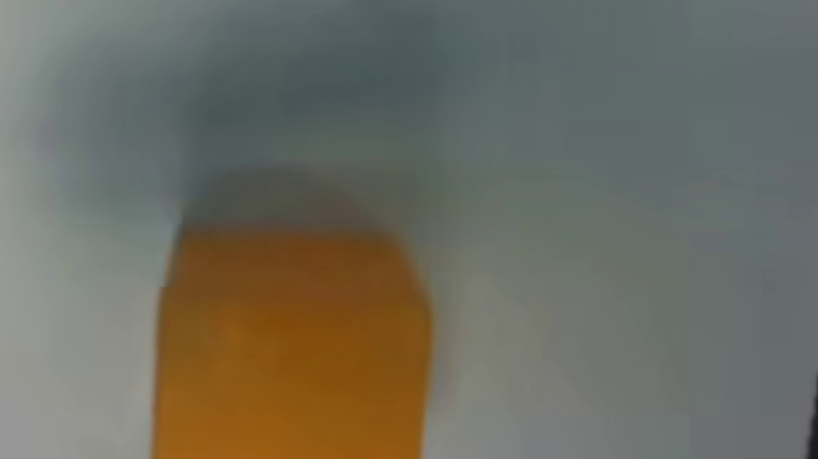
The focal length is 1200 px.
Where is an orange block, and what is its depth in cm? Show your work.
Position in the image: (290, 384)
Endpoints: (155, 388), (424, 403)
Size in pixels = sqrt((424 - 155)**2 + (403 - 388)**2) = 269 px
Physical size ~ 3.8 cm
Depth = focal length * physical size / size in pixels = 1200 * 3.8 / 269 = 17.0 cm
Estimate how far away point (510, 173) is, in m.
0.21
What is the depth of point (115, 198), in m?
0.20
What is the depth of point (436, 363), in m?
0.21
